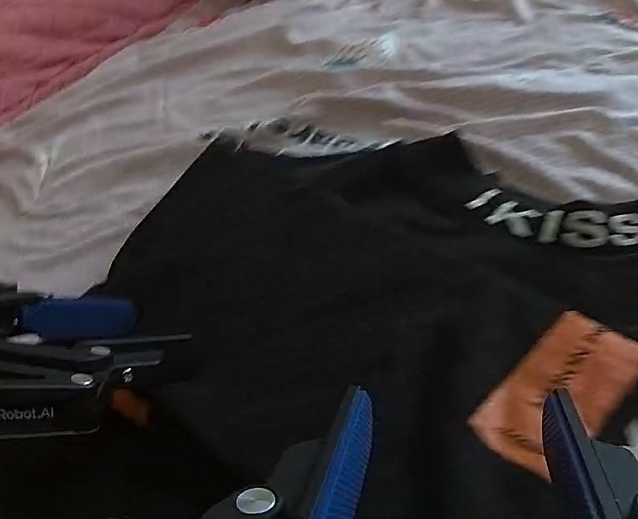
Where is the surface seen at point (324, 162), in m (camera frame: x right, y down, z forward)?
(0.002, -0.057, 0.304)

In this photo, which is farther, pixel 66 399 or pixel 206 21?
pixel 206 21

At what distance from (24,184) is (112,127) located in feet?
0.32

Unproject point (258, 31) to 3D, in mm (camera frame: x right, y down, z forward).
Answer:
(-74, -235, 506)

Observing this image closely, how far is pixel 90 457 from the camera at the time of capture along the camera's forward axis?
0.617 ft

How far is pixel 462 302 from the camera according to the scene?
0.678 feet

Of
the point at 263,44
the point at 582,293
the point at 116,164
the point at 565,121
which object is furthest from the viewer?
the point at 263,44

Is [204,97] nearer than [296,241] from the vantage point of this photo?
No

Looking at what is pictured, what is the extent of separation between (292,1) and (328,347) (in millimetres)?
534

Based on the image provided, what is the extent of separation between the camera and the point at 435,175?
271mm

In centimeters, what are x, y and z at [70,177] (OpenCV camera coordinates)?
(-20.8, -6.6, 38.8)

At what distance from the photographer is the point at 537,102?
33.3 cm

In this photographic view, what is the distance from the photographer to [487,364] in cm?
18.1

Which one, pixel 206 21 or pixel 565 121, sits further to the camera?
pixel 206 21

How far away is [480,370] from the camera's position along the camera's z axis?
7.10 inches

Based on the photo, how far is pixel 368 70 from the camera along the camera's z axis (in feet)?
1.31

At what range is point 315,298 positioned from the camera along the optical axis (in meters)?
0.22

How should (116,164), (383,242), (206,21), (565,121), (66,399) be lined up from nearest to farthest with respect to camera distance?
(66,399) → (383,242) → (565,121) → (116,164) → (206,21)

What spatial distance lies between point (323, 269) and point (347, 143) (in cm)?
13.3

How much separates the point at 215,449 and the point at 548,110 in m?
0.31

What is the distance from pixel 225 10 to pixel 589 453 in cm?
67.8

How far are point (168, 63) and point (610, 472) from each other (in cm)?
53.6

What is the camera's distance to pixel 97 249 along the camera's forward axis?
12.16 inches
